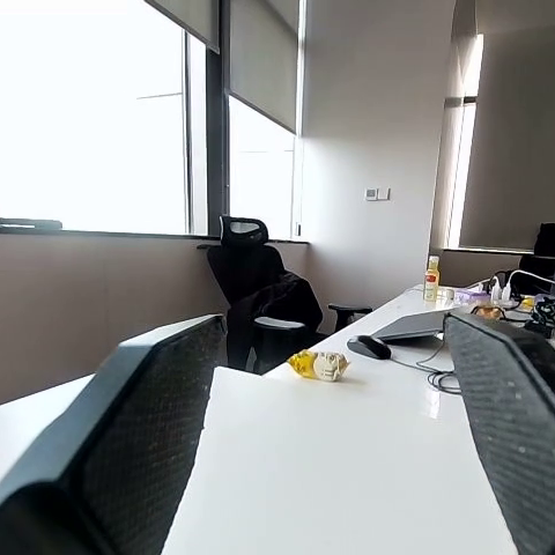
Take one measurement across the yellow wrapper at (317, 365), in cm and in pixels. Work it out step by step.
True size ≈ 9.7 cm
Endpoints: (289, 363), (345, 368)
Size in the image = √((345 − 289)² + (368 − 363)²) = 56 px
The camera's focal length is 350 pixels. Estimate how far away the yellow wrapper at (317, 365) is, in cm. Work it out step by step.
Depth = focal length × true size / size in the image = 350 × 9.7 / 56 = 60.6 cm
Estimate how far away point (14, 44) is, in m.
1.040
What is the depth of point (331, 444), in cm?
42.1
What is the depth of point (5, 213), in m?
1.065
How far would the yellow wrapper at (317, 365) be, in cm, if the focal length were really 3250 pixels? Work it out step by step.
Depth = focal length × true size / size in the image = 3250 × 9.7 / 56 = 562.9 cm
